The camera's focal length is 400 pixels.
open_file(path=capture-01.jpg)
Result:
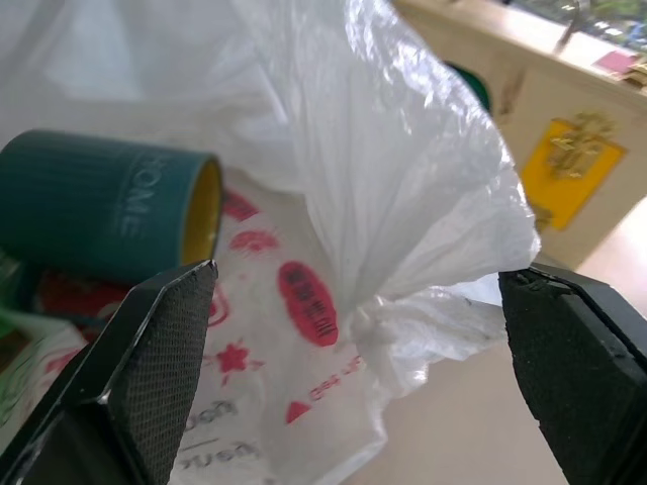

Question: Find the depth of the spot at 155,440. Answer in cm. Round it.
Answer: 7

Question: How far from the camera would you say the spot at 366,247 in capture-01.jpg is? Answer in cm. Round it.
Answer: 11

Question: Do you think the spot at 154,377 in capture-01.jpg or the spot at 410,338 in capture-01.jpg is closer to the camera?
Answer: spot at 154,377 in capture-01.jpg

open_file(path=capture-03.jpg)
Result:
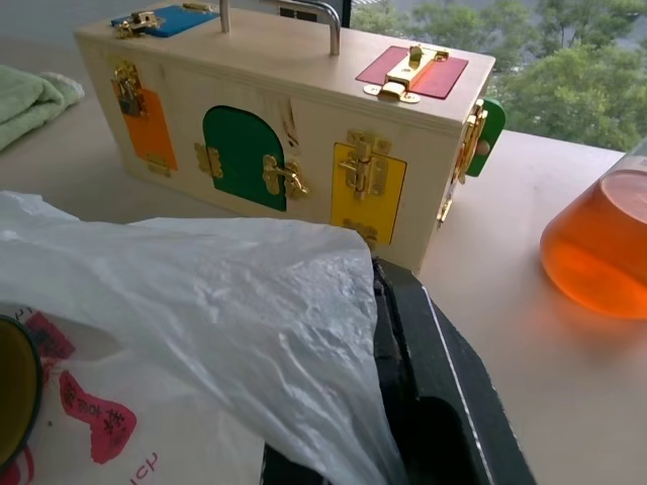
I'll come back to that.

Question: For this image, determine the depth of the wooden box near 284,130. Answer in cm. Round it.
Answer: 24

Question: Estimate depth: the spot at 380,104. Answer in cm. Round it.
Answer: 21

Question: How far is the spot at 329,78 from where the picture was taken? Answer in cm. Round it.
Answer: 22

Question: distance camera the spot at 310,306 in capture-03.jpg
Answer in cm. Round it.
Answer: 7

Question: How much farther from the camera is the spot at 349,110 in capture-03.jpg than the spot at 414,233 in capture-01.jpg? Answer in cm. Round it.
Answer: 12

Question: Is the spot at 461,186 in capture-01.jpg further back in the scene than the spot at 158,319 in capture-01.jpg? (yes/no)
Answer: Yes.

